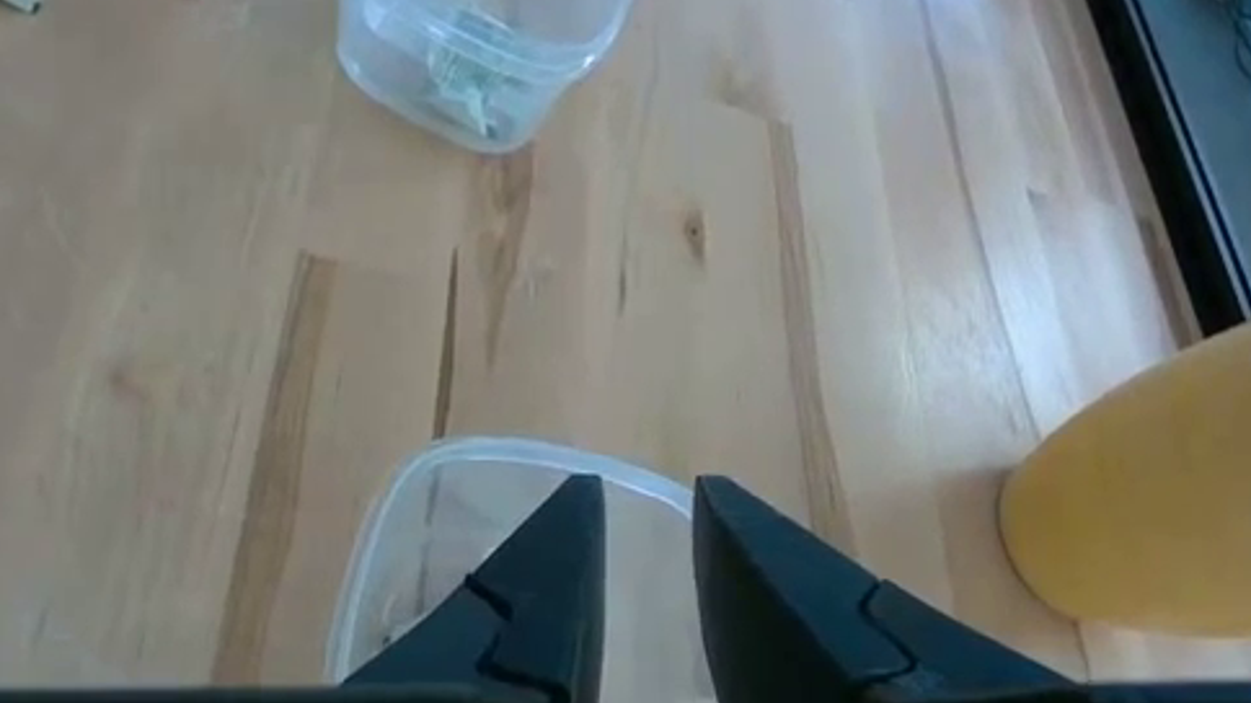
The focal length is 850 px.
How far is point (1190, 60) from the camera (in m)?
2.57
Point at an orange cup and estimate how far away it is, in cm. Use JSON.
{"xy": [1208, 510], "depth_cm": 22.0}
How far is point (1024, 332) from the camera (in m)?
0.35
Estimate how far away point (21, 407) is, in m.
0.19
